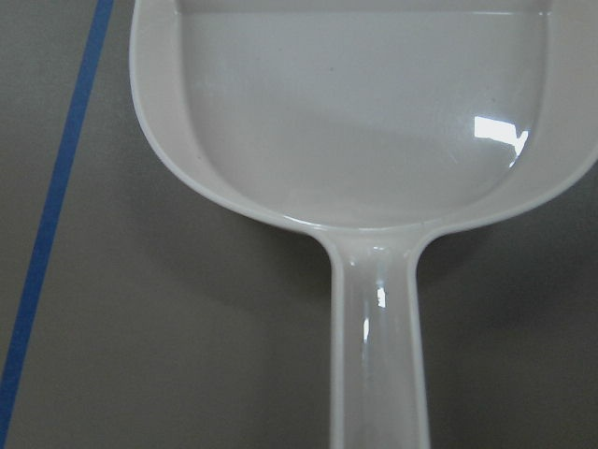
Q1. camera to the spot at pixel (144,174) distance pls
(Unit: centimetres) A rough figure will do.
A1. 24

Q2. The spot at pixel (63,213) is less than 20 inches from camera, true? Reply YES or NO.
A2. YES

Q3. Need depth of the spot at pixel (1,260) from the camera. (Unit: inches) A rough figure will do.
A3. 9

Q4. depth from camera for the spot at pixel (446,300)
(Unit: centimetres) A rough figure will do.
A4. 22

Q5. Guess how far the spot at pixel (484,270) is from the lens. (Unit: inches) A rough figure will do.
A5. 9

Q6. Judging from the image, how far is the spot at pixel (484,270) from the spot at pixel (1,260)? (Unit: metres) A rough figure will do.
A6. 0.26

